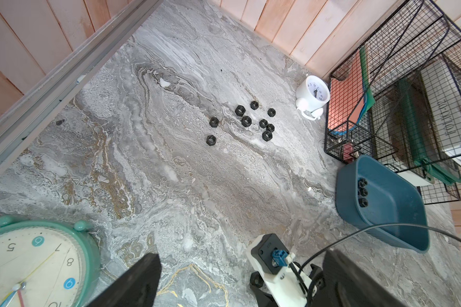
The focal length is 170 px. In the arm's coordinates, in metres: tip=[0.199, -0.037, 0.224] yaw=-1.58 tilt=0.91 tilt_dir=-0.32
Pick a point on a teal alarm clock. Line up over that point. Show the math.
Teal alarm clock: pixel (38, 264)
Where the gripper would land: (192, 241)
Offset right in the picture ≈ -0.166 m
Offset up in the picture ≈ -0.019 m
Picture right, in the arm's axes = (cos(yaw), sin(yaw)) = (cos(-1.58), sin(-1.58)) = (-0.009, -1.000)
Picture up, in the arm's axes = (-sin(yaw), cos(yaw)) = (1.000, -0.009)
Move = offset right × picture right + offset up × picture up = -0.166 × (-0.009, -1.000) + (-0.019) × (1.000, -0.009) = (-0.018, 0.166) m
Goal = tip + move = (0.199, -0.037) + (-0.018, 0.166) = (0.181, 0.129) m
Distance to move = √((-0.018)² + 0.166²) = 0.167 m
Already lined up (within 0.02 m)? 0.167 ≥ 0.02, so no
